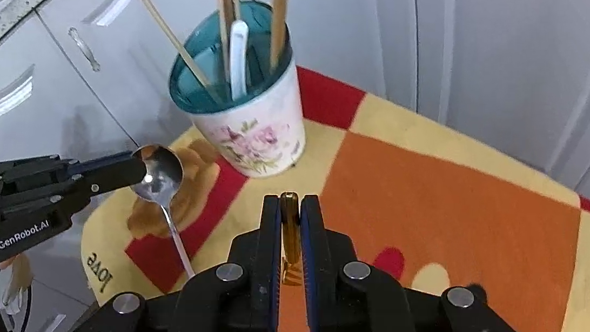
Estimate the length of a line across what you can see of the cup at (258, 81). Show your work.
Actual span: about 10.3 cm
Edge pixels: (202, 133), (291, 53)
Apparent span = sqrt((291 - 202)^2 + (133 - 53)^2) = 120 px
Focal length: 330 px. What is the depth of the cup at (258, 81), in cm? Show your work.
Depth = focal length * actual span / apparent span = 330 * 10.3 / 120 = 28.3 cm
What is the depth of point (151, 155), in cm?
20.8
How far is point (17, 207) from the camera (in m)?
0.135
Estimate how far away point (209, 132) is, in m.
0.288
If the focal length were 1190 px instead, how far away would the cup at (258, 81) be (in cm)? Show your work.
Depth = focal length * actual span / apparent span = 1190 * 10.3 / 120 = 102.1 cm
